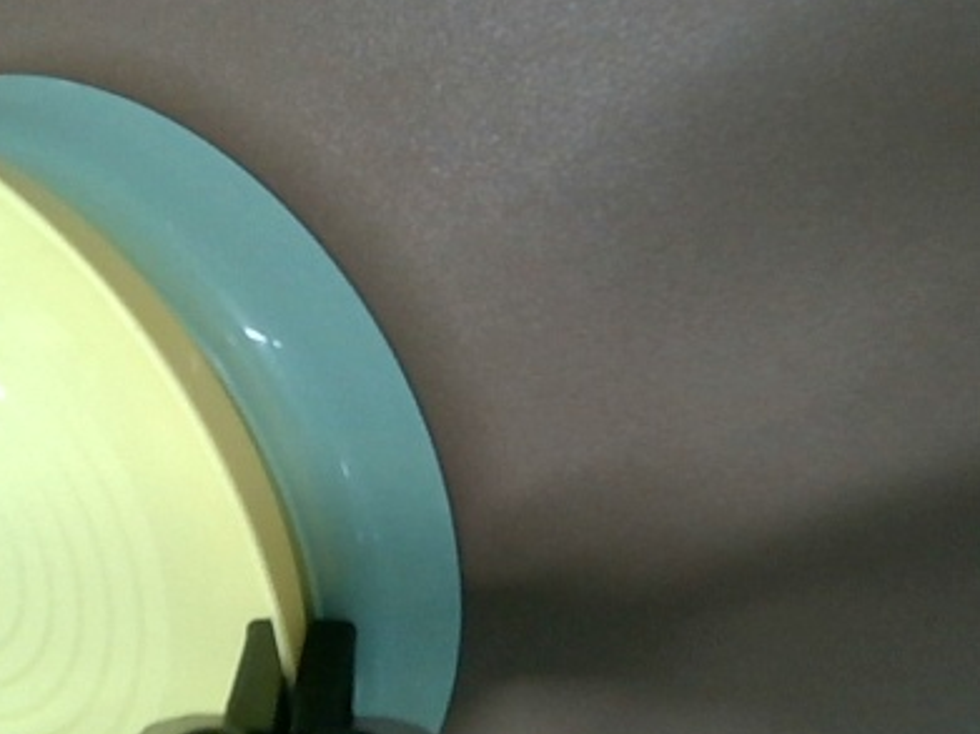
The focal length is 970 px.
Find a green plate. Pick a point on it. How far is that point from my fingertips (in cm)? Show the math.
Where the fingertips would meet: pixel (308, 682), depth ≈ 16.4 cm
Green plate: pixel (354, 399), depth ≈ 15.6 cm
Ahead = object depth - fingertip depth = 15.6 - 16.4 = -0.8 cm
Right of the fingertips ≈ 0.8 cm
Down from the fingertips ≈ -4.9 cm
Total distance = √(ahead² + right² + down²) = √((-0.8)² + 0.8² + (-4.9)²) = 5.0 cm
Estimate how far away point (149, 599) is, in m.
0.17
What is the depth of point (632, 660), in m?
0.16
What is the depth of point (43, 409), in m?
0.17
